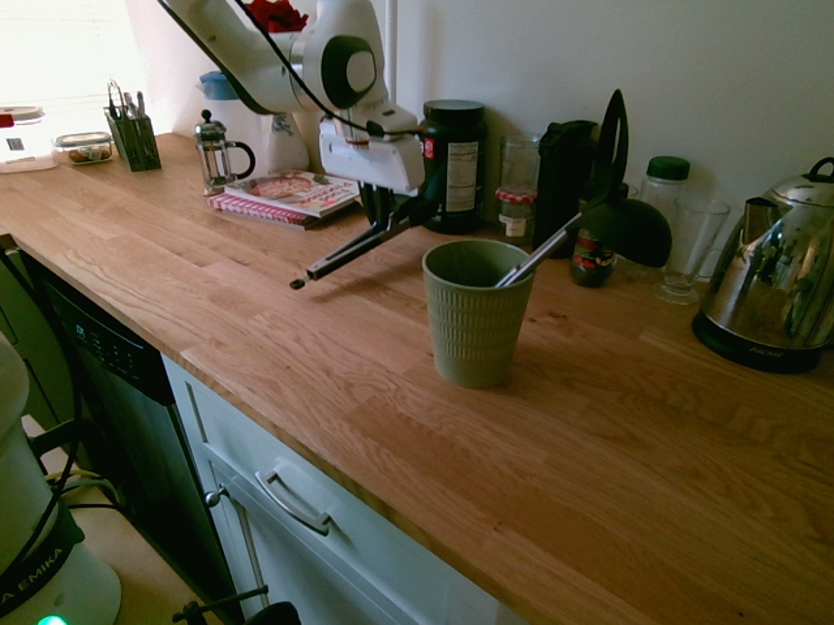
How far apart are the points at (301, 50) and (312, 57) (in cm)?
1.9
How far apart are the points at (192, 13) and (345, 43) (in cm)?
17.0
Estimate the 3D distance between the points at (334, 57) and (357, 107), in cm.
11.3
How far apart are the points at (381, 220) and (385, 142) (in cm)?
15.4
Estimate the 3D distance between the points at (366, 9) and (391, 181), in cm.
22.3
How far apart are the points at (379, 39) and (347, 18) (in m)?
0.07
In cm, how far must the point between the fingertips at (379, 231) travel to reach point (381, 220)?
2.8
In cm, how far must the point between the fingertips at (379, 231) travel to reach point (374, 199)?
6.5
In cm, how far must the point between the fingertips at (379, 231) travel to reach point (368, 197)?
6.6
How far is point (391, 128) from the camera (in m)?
0.70
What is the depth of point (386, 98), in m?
0.73
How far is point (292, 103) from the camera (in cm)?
65.0
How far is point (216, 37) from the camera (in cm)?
57.7
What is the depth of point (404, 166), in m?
0.72
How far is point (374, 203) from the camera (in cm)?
82.5
